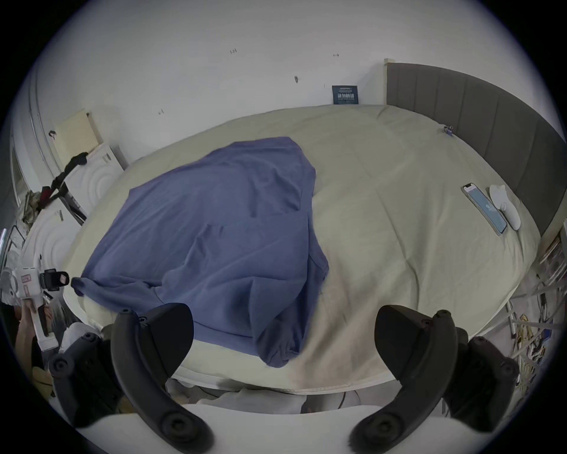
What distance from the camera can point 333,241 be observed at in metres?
0.216

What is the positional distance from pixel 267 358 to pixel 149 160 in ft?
3.958

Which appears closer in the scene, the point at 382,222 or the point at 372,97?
the point at 382,222

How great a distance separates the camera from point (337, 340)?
5.43 inches

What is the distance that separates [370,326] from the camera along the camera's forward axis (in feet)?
0.456

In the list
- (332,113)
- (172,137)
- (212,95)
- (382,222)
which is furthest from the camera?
(172,137)

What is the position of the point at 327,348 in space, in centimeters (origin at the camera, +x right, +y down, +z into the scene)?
(4.3, 12.0, 13.6)

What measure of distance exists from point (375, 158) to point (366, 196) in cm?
13.7

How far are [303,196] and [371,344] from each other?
0.231 meters

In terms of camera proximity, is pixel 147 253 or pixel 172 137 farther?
pixel 172 137

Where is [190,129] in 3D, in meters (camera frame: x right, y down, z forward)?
(-0.676, -0.711, 0.964)

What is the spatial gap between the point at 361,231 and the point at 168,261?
1.014 feet

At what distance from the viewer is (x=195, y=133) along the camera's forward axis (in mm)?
998

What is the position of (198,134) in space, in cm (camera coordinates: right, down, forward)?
(-52.8, -57.8, 85.7)

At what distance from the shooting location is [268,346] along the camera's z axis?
14.1 cm

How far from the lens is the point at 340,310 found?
0.520 feet

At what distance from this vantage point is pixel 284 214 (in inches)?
10.13

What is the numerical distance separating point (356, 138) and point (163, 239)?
1.725 ft

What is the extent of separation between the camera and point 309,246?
0.702ft

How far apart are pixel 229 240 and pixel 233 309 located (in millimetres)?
102

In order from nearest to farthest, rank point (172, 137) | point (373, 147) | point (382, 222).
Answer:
1. point (382, 222)
2. point (373, 147)
3. point (172, 137)

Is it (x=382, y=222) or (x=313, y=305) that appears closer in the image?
(x=313, y=305)

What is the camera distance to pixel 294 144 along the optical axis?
0.396m
